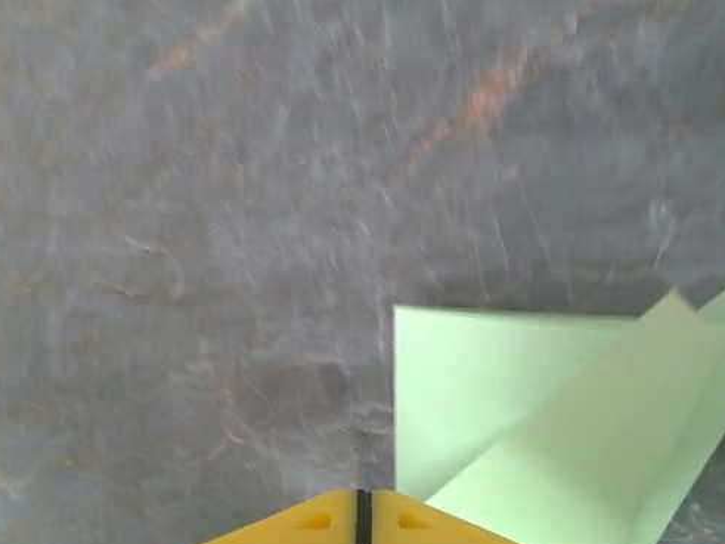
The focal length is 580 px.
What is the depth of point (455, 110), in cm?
15.0
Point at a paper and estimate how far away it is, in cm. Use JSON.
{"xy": [563, 432], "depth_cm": 11.8}
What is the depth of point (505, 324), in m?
0.136
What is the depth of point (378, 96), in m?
0.168
